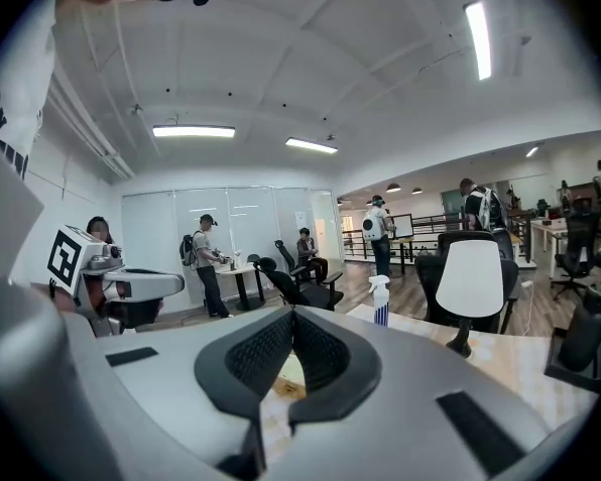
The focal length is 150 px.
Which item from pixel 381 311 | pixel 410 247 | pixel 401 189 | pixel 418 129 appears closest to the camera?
pixel 381 311

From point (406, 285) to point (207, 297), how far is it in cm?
346.8

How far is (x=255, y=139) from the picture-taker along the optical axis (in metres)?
3.21

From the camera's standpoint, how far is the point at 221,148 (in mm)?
3000

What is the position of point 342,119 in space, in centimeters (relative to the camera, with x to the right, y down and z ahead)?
(103.9, -292.4, 303.2)

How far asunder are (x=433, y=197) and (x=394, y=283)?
2962 millimetres

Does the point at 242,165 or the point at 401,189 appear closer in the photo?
the point at 242,165

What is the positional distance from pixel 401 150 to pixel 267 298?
14.059 feet

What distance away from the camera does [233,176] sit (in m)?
3.15

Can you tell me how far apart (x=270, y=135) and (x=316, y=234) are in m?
2.81

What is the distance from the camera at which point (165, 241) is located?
2.42 metres

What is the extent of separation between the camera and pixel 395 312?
5.649ft

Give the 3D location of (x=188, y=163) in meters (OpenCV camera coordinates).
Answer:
(-2.456, -1.660, 2.637)

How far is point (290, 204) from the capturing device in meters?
3.86

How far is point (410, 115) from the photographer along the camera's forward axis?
2261 millimetres

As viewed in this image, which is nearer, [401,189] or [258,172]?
[258,172]

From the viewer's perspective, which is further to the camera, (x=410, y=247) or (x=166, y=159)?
(x=410, y=247)

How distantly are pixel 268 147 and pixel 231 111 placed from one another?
1.50 m

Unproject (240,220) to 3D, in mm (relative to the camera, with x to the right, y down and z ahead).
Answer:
(-1340, -446, 3243)

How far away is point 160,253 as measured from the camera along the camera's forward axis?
2353 millimetres

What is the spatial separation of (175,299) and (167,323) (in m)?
0.56

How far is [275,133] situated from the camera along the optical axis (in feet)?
10.29

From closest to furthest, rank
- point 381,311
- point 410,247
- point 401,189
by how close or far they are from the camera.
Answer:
1. point 381,311
2. point 410,247
3. point 401,189
